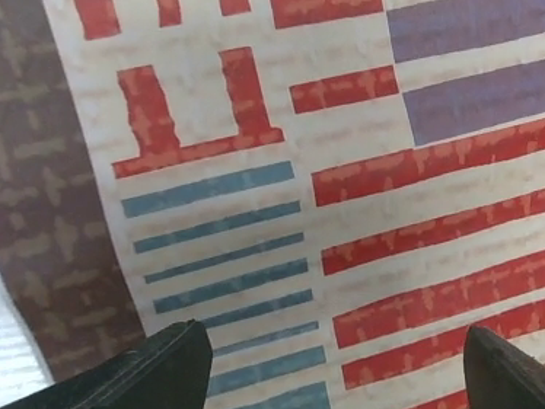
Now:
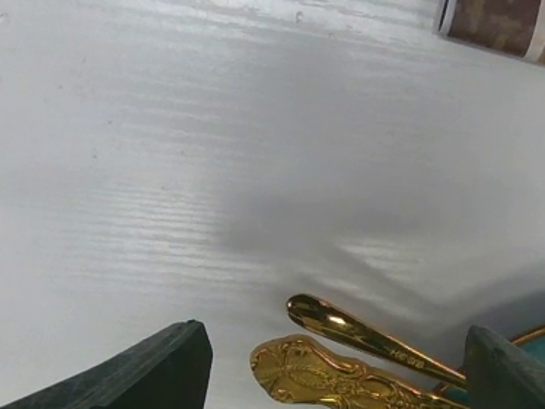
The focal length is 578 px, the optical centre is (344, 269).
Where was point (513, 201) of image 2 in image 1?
out of view
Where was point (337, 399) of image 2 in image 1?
out of view
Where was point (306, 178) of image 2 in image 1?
out of view
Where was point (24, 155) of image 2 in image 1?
out of view
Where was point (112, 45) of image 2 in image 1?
out of view
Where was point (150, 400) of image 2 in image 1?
on the gripper
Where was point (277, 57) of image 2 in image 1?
out of view
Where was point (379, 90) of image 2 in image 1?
out of view
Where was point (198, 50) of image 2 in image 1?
out of view
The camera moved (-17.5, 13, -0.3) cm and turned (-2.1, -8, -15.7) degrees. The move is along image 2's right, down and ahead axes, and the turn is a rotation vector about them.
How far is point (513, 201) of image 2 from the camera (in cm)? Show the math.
Same point in image 1: out of view, so can't triangulate
Estimated depth ≈ 21.9 cm
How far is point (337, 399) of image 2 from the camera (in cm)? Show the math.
Same point in image 1: out of view, so can't triangulate
Estimated depth ≈ 20.3 cm
